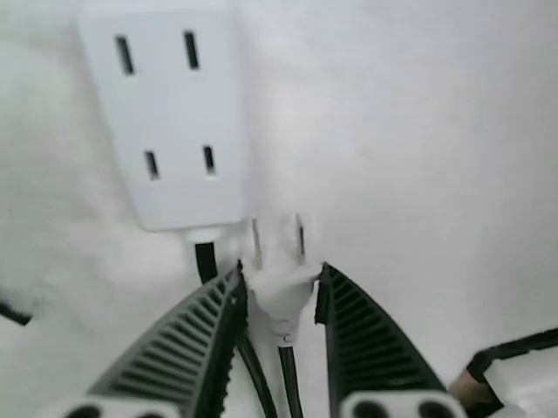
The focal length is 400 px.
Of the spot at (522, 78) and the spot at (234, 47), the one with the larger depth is the spot at (522, 78).
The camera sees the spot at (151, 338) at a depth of 9.5 cm.
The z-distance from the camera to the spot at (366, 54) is 9.8 cm.
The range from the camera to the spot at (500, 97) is 11.0 cm.
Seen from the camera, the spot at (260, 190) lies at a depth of 11.5 cm.
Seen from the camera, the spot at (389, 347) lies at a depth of 9.3 cm.
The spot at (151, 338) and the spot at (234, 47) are 7.0 cm apart.
